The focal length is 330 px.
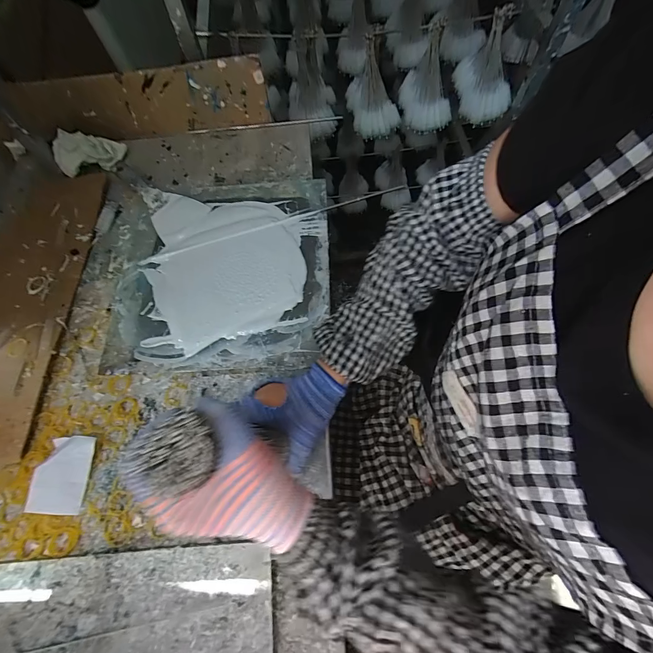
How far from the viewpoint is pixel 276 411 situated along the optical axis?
1.223 feet

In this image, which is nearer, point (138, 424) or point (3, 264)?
point (138, 424)

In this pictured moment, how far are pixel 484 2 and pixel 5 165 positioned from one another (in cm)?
124.9

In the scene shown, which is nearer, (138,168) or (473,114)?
(138,168)

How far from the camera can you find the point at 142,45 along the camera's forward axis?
2.662ft

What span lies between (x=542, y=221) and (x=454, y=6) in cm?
105.2

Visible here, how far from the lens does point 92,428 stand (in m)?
0.452

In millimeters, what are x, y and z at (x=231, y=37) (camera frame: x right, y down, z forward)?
(-198, -599, 690)

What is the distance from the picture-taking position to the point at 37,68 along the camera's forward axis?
693 millimetres

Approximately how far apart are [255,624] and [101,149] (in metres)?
0.764

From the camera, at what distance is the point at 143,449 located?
0.211 meters

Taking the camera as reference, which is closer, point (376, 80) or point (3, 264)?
point (3, 264)

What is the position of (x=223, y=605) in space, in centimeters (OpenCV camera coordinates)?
(-11.3, 30.5, 36.4)

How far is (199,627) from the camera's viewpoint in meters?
0.358

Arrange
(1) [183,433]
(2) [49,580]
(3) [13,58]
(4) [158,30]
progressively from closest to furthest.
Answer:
(1) [183,433], (2) [49,580], (3) [13,58], (4) [158,30]

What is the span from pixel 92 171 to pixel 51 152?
0.061m

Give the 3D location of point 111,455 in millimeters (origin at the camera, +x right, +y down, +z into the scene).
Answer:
(-283, 171, 438)

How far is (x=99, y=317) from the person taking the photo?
516mm

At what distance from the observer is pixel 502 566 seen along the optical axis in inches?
15.68

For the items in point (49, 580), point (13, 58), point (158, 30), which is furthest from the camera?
point (158, 30)

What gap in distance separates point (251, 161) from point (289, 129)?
10.2cm

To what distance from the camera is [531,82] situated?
726 millimetres

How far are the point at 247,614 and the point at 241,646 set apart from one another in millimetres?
27
